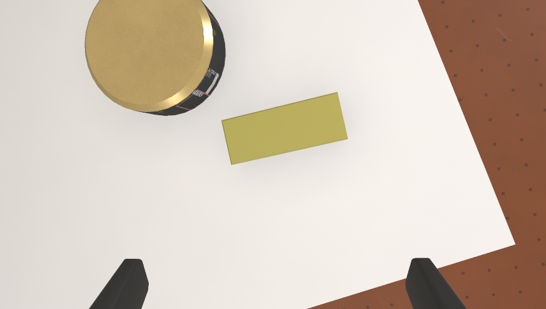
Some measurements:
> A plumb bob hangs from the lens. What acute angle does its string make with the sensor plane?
82°.
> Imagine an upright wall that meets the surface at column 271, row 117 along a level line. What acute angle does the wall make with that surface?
90°.
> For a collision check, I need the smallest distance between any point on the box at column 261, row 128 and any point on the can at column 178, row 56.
22 mm.
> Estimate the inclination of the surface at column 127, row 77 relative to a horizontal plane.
0°.
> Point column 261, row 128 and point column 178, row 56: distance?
65 mm.
